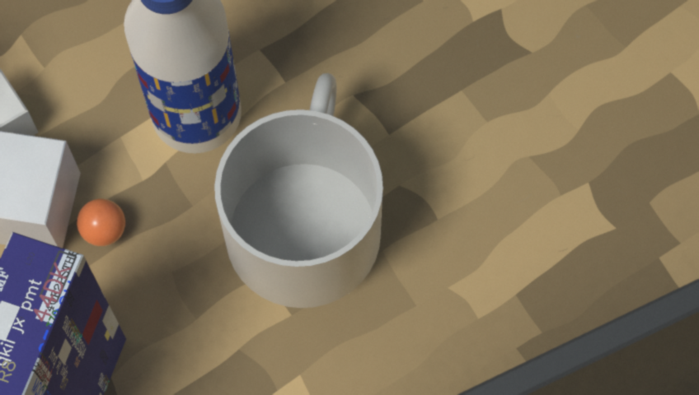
[request] So how far away from us is the ball seen at (100, 222) in this picture in meters?
[reply] 0.890
[request] Which one is closer to the lens, the mug seen at (301, 204) or point (523, 393), in this image?
[reply] point (523, 393)
[request] Farther one, point (99, 273) or point (71, 256)?
[reply] point (99, 273)
[request] Quick one: depth of point (370, 26) in meters?
[reply] 0.962
